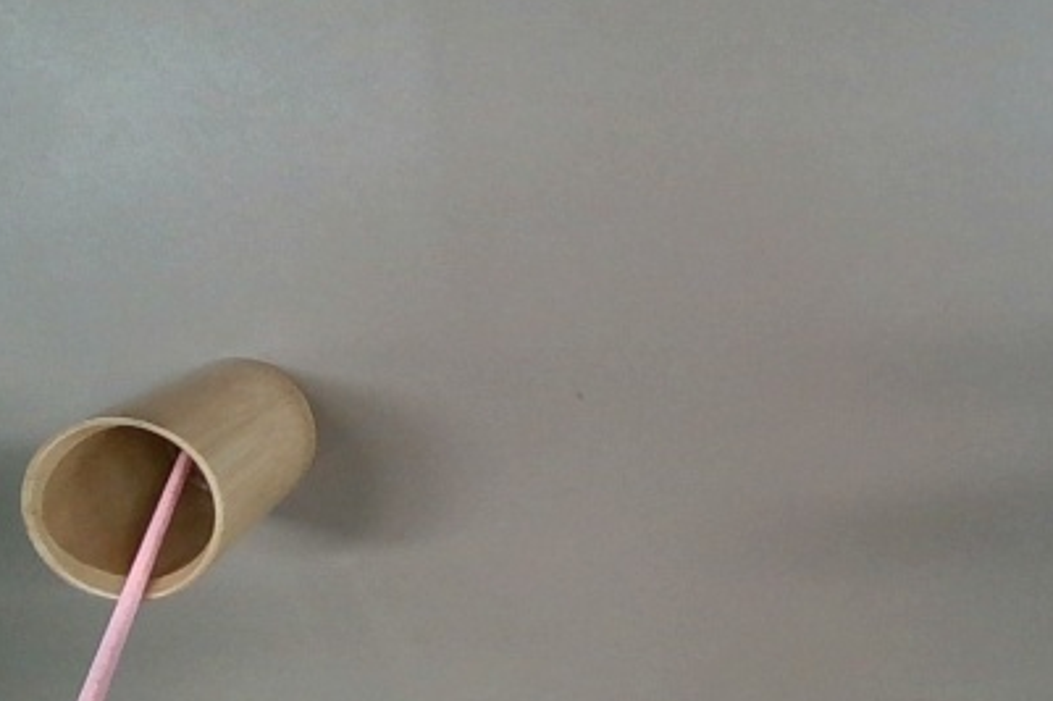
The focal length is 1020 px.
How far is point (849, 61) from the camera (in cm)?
48.3
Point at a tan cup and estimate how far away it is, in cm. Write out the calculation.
Pixel: (237, 413)
Edge pixels: (35, 548), (313, 424)
Span in pixels = √((313 - 35)² + (548 - 424)²) = 304 px
Actual span ≈ 13.9 cm
Distance = focal length · actual span / span in pixels = 1020 · 13.9 / 304 = 46.6 cm
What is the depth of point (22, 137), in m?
0.50
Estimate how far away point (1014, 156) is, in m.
0.49
